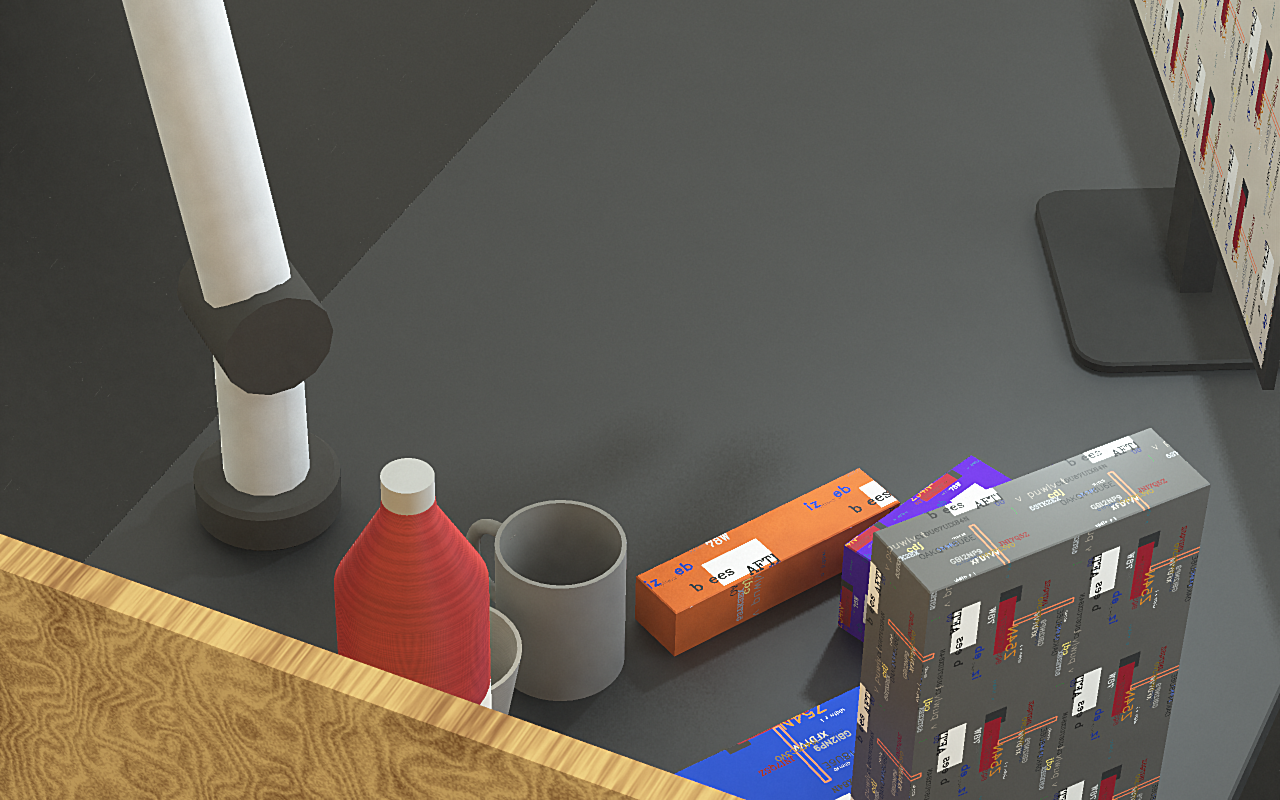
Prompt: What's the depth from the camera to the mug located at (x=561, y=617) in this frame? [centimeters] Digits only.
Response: 200

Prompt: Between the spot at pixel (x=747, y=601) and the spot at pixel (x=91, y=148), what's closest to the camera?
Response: spot at pixel (x=747, y=601)

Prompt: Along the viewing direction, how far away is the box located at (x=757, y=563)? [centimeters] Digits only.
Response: 209

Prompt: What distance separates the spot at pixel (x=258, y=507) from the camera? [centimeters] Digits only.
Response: 214

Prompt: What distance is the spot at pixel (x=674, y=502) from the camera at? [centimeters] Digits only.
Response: 220

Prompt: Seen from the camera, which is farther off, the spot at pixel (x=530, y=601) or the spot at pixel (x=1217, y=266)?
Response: spot at pixel (x=1217, y=266)

